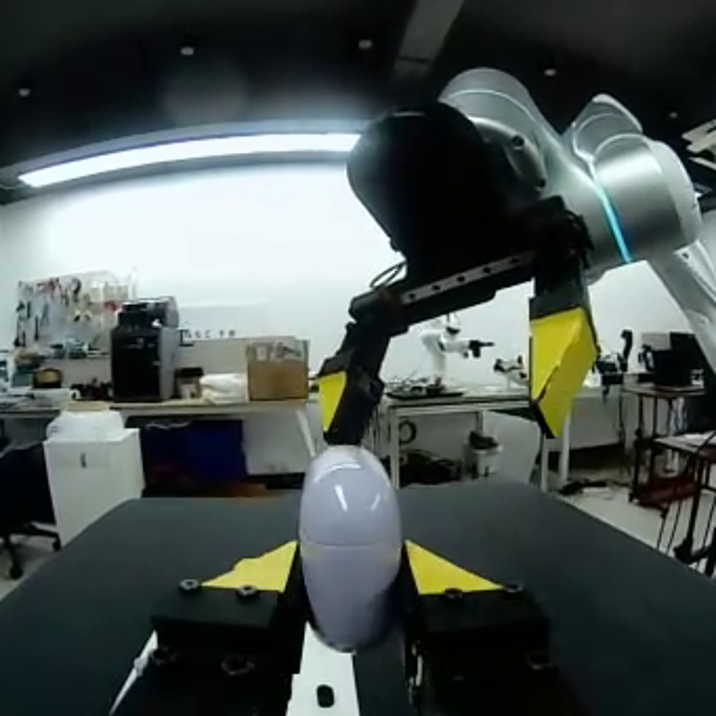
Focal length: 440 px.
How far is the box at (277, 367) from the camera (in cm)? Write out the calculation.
Actual size ≈ 34.2 cm
Edge pixels: (277, 339), (277, 399)
Size in the image = 399 − 339 = 60 px
Depth = focal length × actual size / size in the image = 440 × 34.2 / 60 = 250.8 cm
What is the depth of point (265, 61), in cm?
255.6
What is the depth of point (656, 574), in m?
0.343
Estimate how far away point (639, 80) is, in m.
2.466
